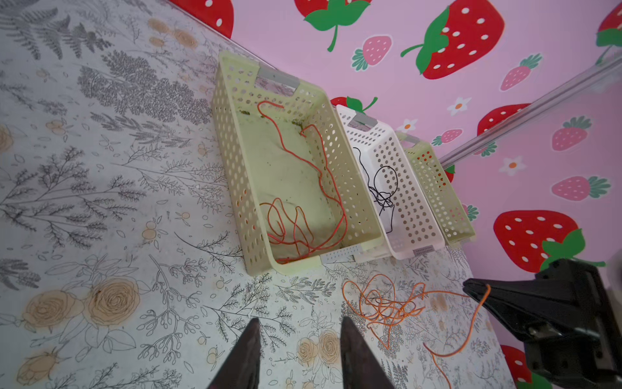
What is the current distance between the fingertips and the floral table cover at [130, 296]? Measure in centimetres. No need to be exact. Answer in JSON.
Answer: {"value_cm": 20}
